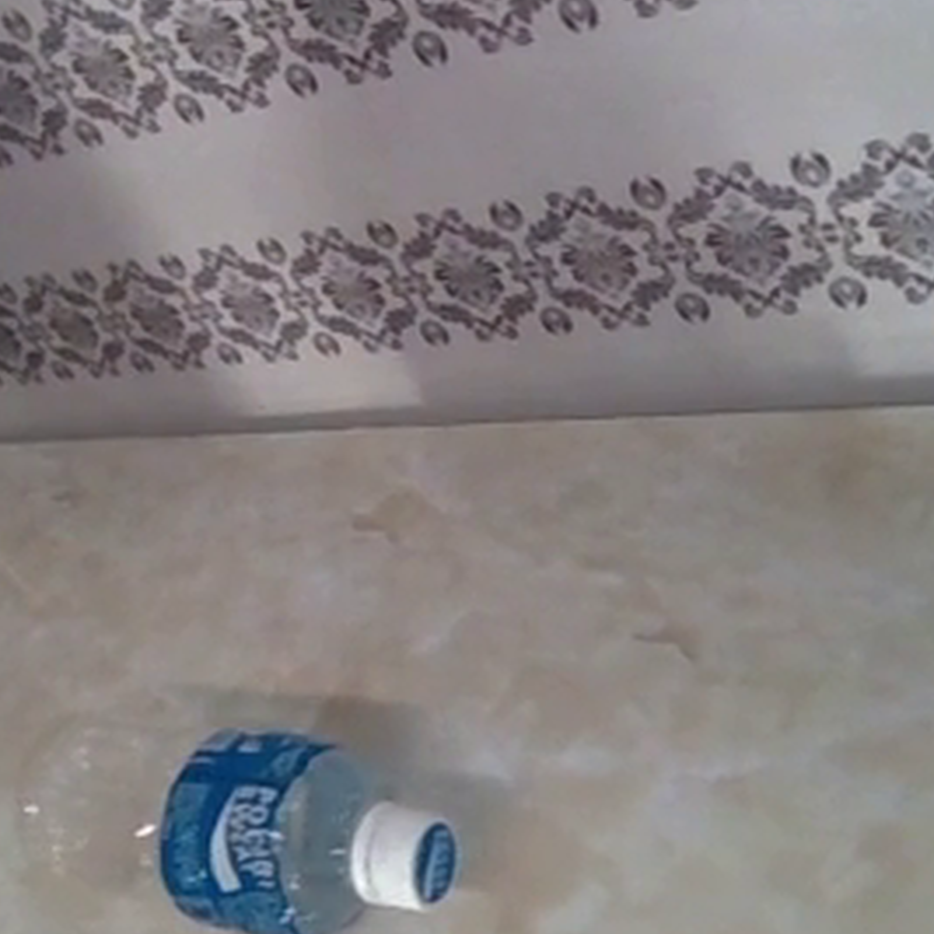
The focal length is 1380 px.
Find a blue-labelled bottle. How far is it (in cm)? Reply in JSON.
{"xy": [264, 830], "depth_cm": 43.3}
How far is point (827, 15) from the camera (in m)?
0.435
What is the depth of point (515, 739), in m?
0.484
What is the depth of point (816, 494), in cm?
50.1
